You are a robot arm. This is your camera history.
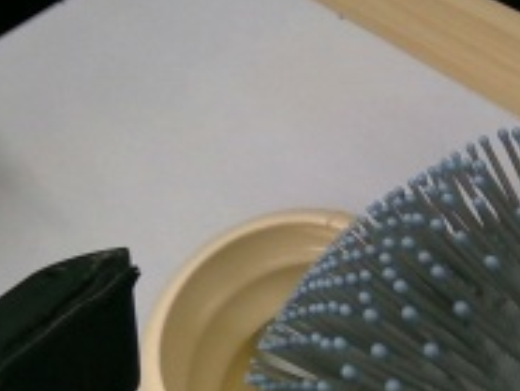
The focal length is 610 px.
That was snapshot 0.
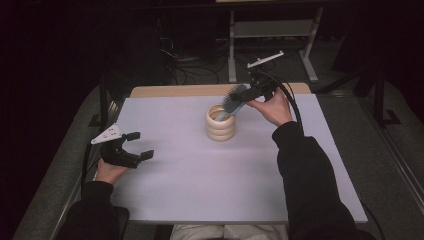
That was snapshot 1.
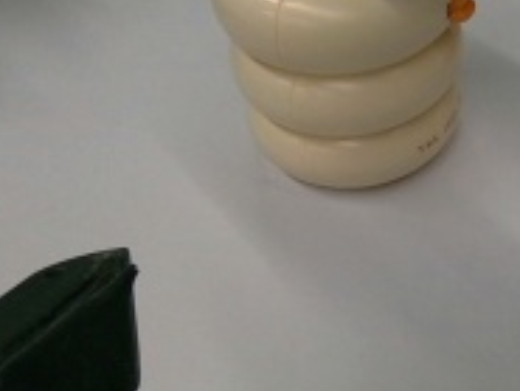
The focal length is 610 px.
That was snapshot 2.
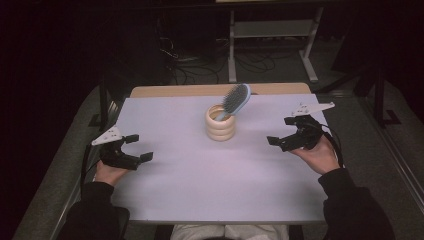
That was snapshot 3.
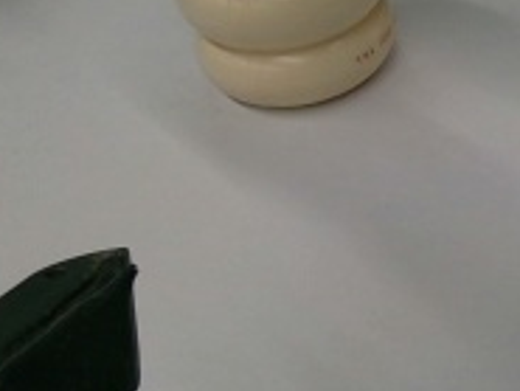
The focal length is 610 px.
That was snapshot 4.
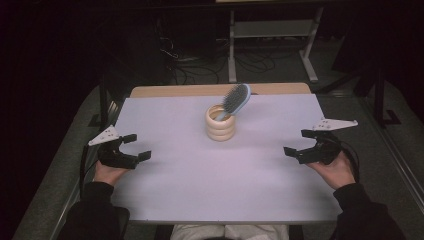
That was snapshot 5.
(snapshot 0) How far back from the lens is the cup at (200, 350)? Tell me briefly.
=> Close to 0.217 m.
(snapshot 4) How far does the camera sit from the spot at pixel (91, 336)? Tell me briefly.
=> The camera is 0.078 m from the spot at pixel (91, 336).
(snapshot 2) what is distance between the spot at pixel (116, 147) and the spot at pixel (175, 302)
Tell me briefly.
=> ~0.108 m
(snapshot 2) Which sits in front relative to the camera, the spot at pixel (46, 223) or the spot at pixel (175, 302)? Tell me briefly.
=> The spot at pixel (175, 302) is closest.
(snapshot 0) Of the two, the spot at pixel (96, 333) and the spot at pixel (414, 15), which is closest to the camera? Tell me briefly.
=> That would be the spot at pixel (96, 333).
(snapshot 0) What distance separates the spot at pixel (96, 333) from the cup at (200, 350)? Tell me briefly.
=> roughly 0.143 m
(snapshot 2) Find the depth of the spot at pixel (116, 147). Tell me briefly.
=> Looks like 0.337 m.
